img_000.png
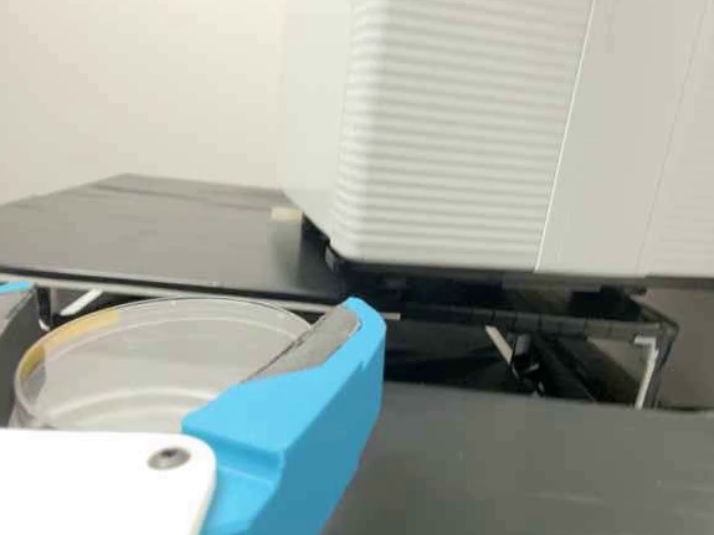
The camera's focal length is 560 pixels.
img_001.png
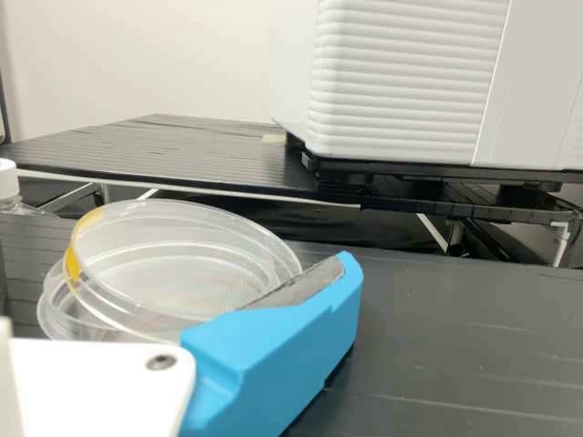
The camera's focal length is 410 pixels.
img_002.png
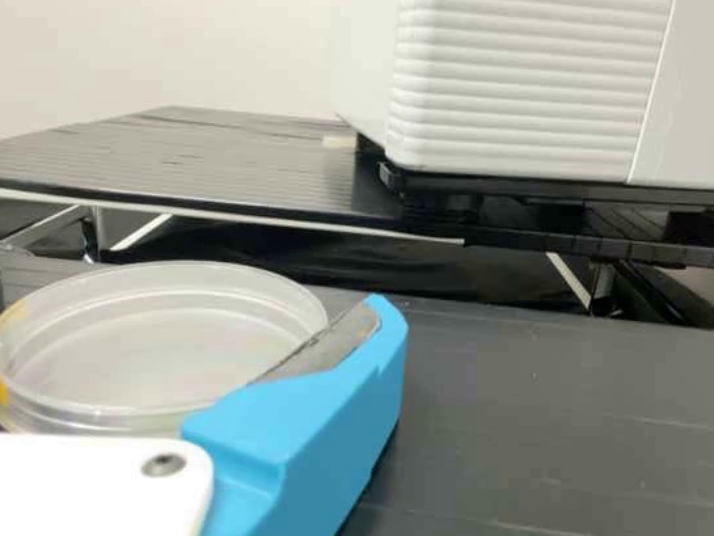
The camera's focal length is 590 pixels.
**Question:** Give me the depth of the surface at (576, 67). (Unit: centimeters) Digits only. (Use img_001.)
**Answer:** 28.3

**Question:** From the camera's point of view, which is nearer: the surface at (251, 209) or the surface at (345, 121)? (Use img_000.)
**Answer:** surface at (345, 121)

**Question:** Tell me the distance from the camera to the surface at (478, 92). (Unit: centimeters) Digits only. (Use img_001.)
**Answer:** 28.7

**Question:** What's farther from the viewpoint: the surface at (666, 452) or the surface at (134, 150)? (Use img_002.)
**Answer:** surface at (134, 150)

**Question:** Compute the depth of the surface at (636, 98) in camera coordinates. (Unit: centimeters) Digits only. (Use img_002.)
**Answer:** 28.7

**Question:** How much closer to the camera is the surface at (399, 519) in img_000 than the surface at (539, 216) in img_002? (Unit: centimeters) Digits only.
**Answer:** 22.1

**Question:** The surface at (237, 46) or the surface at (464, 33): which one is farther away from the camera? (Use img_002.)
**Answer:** surface at (237, 46)

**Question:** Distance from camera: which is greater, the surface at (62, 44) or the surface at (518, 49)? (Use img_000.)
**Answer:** surface at (62, 44)

